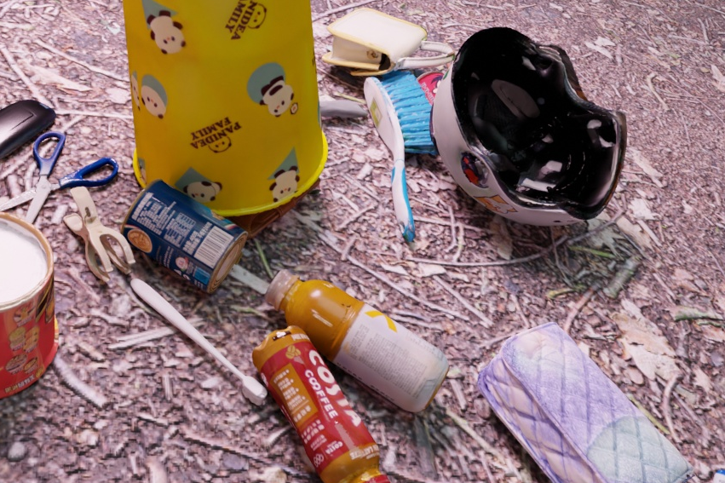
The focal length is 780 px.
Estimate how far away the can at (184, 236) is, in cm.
80.2
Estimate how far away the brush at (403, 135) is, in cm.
105.8
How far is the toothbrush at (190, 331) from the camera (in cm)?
75.1
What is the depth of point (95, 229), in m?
0.776
